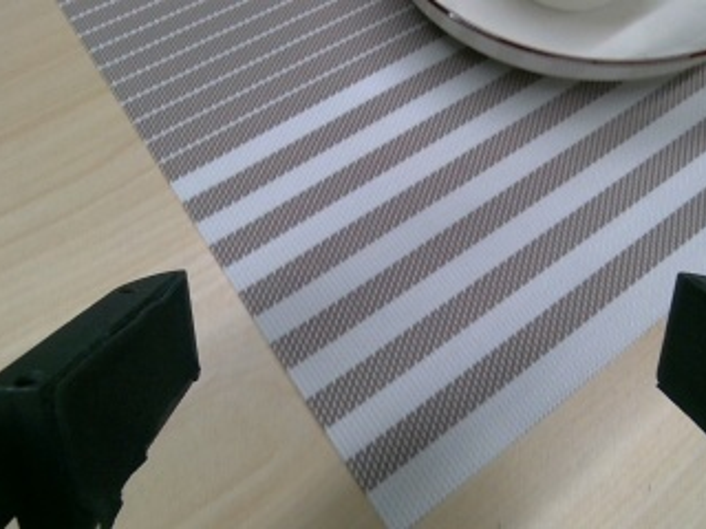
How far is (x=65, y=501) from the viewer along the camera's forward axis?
0.061m

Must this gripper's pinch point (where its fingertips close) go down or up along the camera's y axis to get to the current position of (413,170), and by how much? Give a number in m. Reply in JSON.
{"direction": "up", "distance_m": 0.045}

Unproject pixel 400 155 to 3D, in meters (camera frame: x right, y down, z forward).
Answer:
(0.019, -0.044, 0.193)

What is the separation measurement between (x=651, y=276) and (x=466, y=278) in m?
0.067

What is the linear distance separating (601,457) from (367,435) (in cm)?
7.3

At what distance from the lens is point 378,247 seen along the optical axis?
0.582 feet

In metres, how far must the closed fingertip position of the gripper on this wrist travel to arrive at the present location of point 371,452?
0.064

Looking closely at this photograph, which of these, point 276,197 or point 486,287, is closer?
point 486,287

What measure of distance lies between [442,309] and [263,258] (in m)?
0.067

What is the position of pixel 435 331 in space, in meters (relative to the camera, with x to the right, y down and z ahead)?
(0.028, 0.023, 0.163)

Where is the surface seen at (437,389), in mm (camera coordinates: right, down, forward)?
(28, 41, 155)

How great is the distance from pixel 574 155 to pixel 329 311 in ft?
0.384

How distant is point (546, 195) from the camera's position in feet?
0.596

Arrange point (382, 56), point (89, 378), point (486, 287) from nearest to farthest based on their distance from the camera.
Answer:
point (89, 378) < point (486, 287) < point (382, 56)

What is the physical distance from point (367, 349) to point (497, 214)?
71mm

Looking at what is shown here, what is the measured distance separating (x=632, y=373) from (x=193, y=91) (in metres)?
0.207

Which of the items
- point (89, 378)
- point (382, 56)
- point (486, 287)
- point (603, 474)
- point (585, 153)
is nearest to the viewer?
point (89, 378)

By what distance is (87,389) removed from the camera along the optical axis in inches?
2.47

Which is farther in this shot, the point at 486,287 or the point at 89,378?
the point at 486,287

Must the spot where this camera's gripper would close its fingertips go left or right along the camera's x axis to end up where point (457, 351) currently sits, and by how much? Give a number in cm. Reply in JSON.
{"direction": "right", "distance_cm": 1.8}

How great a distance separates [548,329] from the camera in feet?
0.527

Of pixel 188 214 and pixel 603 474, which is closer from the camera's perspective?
pixel 603 474

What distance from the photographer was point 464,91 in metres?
0.205

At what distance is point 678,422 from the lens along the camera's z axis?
0.146m

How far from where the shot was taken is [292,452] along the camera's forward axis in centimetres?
15.1

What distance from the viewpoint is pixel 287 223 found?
0.184 meters

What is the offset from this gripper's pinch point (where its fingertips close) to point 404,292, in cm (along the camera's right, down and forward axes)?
(0.2, 0.2, 5.7)
